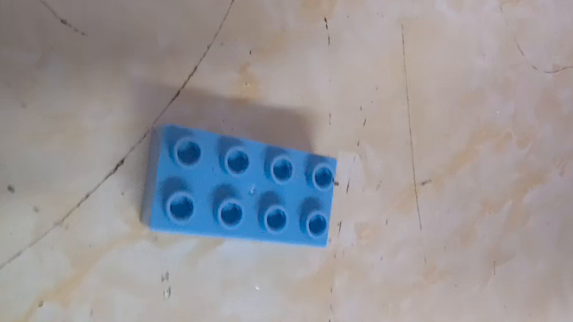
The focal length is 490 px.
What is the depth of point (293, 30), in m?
0.191
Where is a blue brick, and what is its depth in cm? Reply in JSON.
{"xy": [235, 189], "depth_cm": 16.3}
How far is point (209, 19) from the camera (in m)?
0.174
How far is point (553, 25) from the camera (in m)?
0.268
